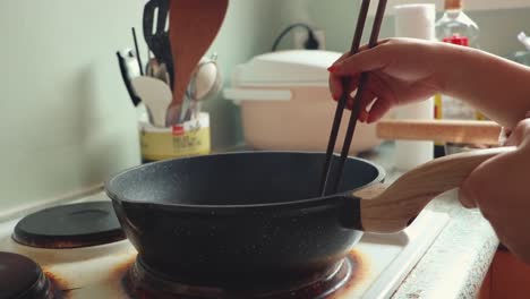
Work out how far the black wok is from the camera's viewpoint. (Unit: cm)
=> That's 91 cm.
